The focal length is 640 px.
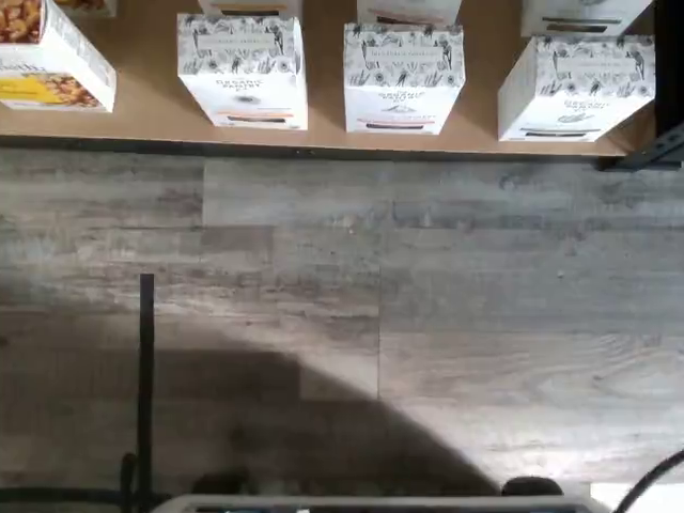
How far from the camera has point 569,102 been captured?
0.663m

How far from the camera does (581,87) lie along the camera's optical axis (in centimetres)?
64.3

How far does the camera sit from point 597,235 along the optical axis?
0.889 m

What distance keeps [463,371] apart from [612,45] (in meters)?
0.440

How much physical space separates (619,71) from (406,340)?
16.53 inches

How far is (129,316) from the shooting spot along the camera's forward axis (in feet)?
2.891

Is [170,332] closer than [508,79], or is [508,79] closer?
[508,79]

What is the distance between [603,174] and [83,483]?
0.819 metres

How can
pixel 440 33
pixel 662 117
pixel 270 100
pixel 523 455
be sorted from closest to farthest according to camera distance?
1. pixel 440 33
2. pixel 270 100
3. pixel 662 117
4. pixel 523 455

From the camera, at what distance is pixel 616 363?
2.866 feet

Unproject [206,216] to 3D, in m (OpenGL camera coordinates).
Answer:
(-0.200, 0.072, -0.891)

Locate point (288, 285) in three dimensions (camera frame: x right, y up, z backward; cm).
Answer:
(-8.7, -2.4, -88.3)

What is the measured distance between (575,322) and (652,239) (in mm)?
156

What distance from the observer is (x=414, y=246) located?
886mm

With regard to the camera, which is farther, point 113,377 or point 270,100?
point 113,377

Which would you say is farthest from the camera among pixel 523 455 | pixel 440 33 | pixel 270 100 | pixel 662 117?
pixel 523 455

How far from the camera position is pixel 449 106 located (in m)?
0.712

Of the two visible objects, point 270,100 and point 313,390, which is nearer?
point 270,100

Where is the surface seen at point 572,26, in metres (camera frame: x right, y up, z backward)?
(0.270, 0.296, -0.793)

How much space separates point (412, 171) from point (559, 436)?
409 mm

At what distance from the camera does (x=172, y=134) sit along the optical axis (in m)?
0.827

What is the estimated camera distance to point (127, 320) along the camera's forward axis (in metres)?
0.881

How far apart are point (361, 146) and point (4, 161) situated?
497 mm
